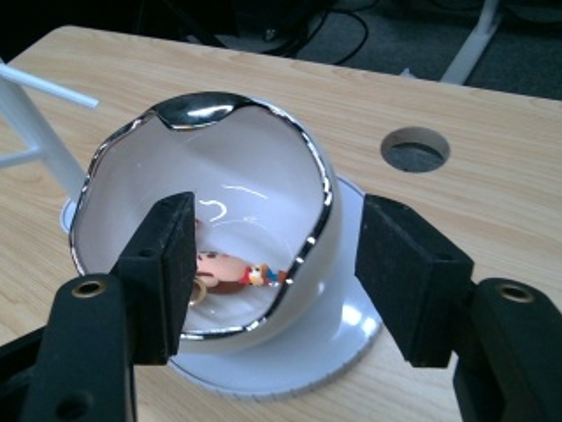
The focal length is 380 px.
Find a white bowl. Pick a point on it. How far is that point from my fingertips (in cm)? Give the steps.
Where the fingertips would meet: pixel (277, 233), depth ~ 11.2 cm
White bowl: pixel (215, 145), depth ~ 23.2 cm
Ahead = object depth - fingertip depth = 23.2 - 11.2 = 12.0 cm
Right of the fingertips ~ -2.8 cm
Down from the fingertips ~ -4.6 cm
Straight-line distance = sqrt(ahead**2 + right**2 + down**2) = sqrt(12.0**2 + (-2.8)**2 + (-4.6)**2) = 13.2 cm
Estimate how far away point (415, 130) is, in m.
0.31
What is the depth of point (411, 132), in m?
0.31
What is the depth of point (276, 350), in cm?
20.9
